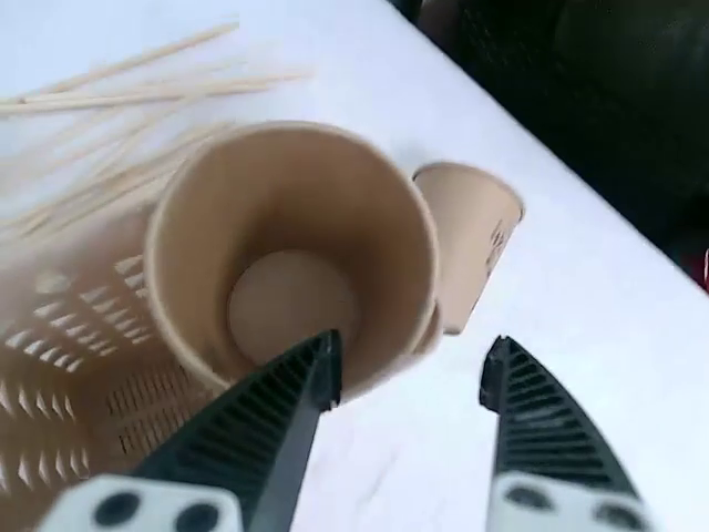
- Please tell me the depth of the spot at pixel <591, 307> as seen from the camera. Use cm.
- roughly 38.1cm
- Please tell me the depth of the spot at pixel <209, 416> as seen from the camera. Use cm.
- roughly 9.7cm
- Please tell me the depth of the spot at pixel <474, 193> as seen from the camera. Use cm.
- roughly 29.6cm
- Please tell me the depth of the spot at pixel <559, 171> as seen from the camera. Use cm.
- roughly 41.7cm
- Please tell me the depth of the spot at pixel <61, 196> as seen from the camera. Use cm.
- roughly 31.3cm
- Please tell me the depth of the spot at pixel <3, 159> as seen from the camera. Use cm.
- roughly 31.4cm
